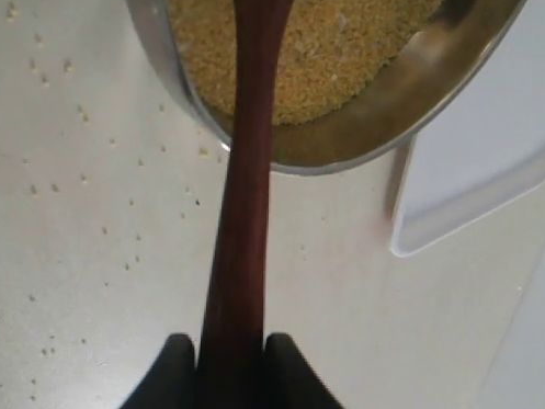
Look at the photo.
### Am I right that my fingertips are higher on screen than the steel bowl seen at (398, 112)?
No.

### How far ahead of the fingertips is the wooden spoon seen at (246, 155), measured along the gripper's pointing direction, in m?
Approx. 0.009 metres.

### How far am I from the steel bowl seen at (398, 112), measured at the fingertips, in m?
Around 0.109 metres, I'd say.

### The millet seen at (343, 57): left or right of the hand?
Confirmed: right.

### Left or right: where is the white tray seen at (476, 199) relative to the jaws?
Pretty sure it's right.

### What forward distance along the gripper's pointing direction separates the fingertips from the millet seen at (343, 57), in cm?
Estimated 8.1 centimetres.

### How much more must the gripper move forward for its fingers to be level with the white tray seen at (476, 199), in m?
Roughly 0.267 metres.

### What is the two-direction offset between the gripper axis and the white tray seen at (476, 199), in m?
Move the gripper 0.178 metres right and 0.043 metres down.

